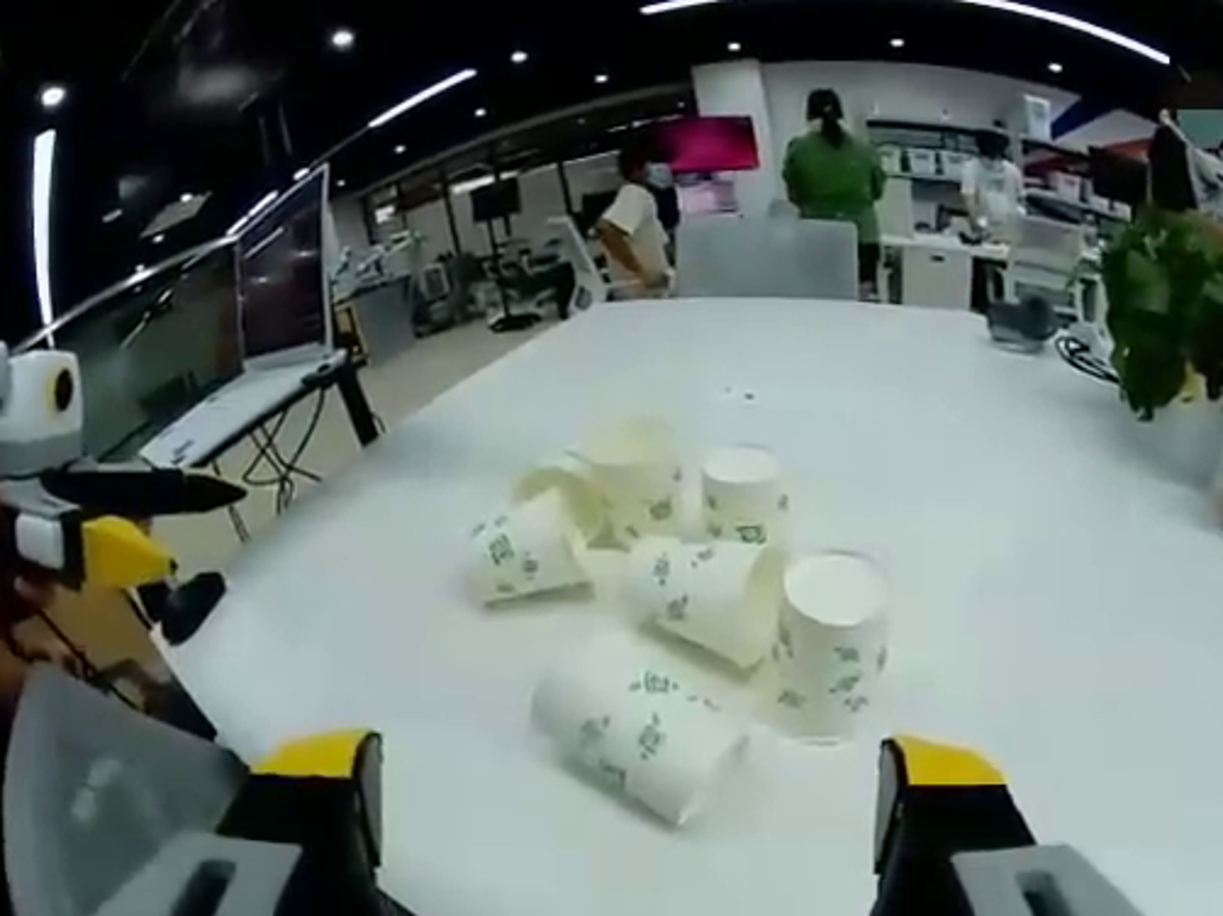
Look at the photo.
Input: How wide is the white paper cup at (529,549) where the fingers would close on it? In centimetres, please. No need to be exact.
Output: roughly 8 centimetres
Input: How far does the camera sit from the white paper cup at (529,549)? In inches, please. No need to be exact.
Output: The depth is 13 inches.
